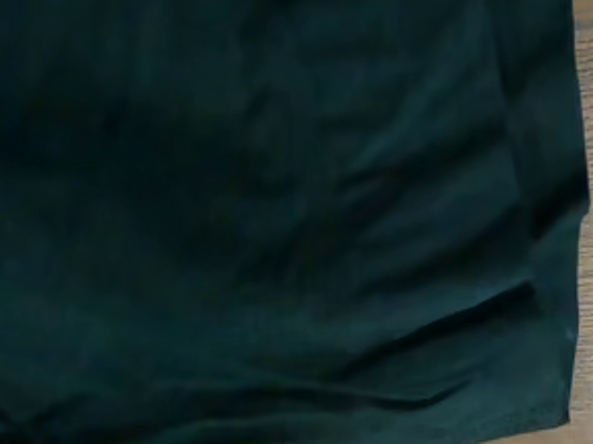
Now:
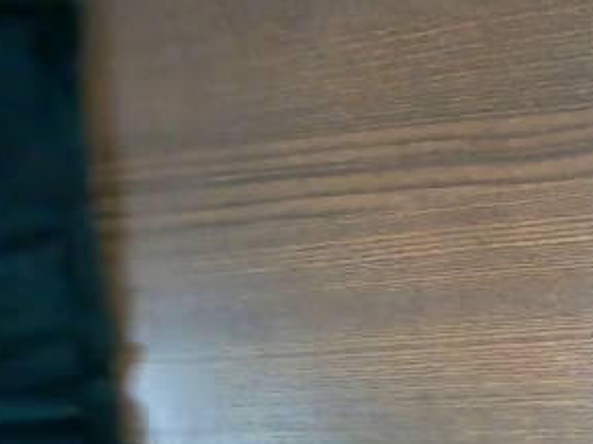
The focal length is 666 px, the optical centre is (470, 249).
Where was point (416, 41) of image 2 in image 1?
out of view
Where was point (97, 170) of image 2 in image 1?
out of view
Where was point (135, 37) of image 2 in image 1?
out of view
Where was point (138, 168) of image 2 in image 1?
out of view
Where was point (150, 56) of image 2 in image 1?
out of view
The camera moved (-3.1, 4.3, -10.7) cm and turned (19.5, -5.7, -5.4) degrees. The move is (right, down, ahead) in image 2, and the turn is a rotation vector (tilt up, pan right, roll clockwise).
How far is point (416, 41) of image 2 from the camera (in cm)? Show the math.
In image 1: out of view, so can't triangulate
Depth ≈ 28.7 cm
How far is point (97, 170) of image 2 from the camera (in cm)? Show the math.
In image 1: out of view, so can't triangulate
Depth ≈ 33.3 cm
